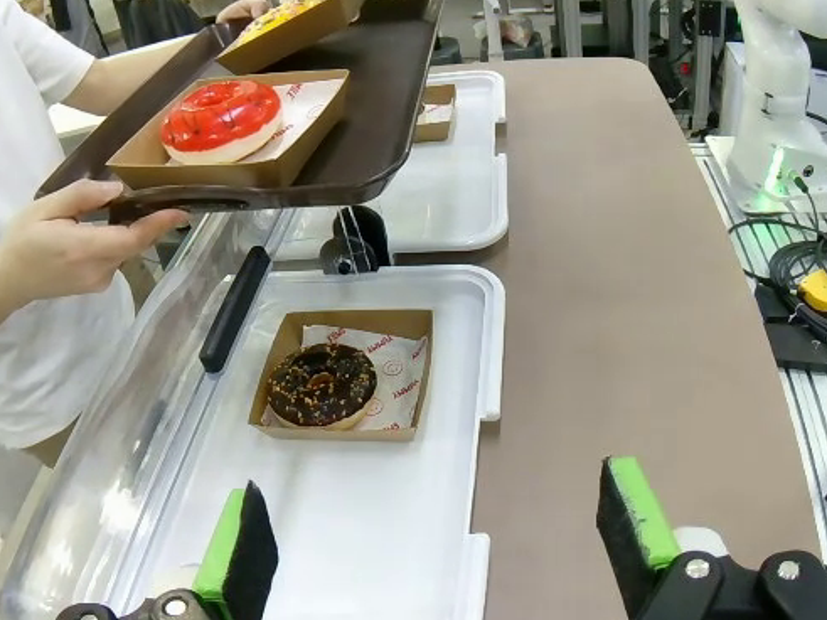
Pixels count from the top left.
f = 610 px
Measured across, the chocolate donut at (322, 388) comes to 9.2 centimetres.
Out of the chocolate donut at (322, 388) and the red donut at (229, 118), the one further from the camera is the chocolate donut.
